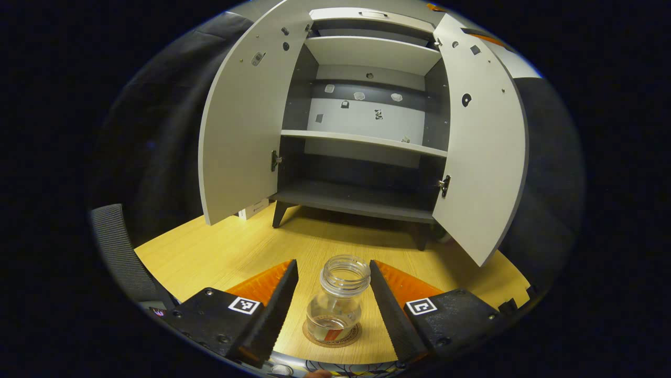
- distance from the grey cabinet at column 361, row 137 to the surface at column 356, row 78: 44.2 cm
- the surface at column 377, row 154 distance from lens: 62.3 cm
- farther of the surface at column 317, row 243 and the surface at column 400, row 120: the surface at column 400, row 120
